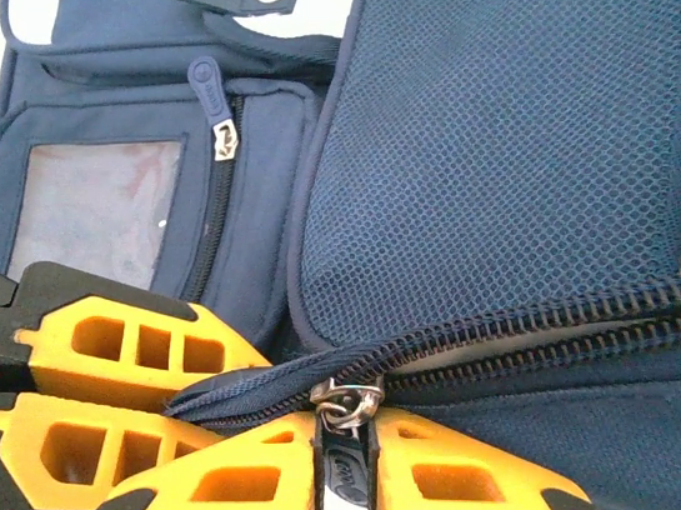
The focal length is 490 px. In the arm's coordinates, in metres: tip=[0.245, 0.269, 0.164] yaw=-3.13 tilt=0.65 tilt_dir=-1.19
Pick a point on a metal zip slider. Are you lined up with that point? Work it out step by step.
Metal zip slider: at (349, 400)
Where the gripper would land if it went straight down: (355, 443)
Offset right in the picture: about -0.001 m
Offset up in the picture: about 0.008 m
Picture right, in the arm's axes = (cos(yaw), sin(yaw)) = (cos(-3.13), sin(-3.13)) = (-1.000, -0.012)
Picture up, in the arm's axes = (-sin(yaw), cos(yaw)) = (0.012, -1.000)
Move = offset right * picture right + offset up * picture up = -0.001 * (-1.000, -0.012) + 0.008 * (0.012, -1.000) = (0.001, -0.008) m
New position = tip + move = (0.245, 0.269) + (0.001, -0.008) = (0.246, 0.261) m
Length of the move = sqrt(0.001^2 + (-0.008)^2) = 0.008 m
Lined up (within 0.02 m)? 0.008 < 0.02, so yes
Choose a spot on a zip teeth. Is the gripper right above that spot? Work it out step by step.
Zip teeth: at (574, 321)
Where the gripper would land if it went straight down: (355, 443)
Offset right in the picture: about 0.039 m
Offset up in the picture: about 0.023 m
Picture right, in the arm's axes = (cos(yaw), sin(yaw)) = (cos(-3.13), sin(-3.13)) = (-1.000, -0.012)
Picture up, in the arm's axes = (-sin(yaw), cos(yaw)) = (0.012, -1.000)
Move = offset right * picture right + offset up * picture up = 0.039 * (-1.000, -0.012) + 0.023 * (0.012, -1.000) = (-0.039, -0.023) m
New position = tip + move = (0.245, 0.269) + (-0.039, -0.023) = (0.206, 0.246) m
Length of the move = sqrt((-0.039)^2 + (-0.023)^2) = 0.045 m
Lined up (within 0.02 m)? 0.045 >= 0.02, so no
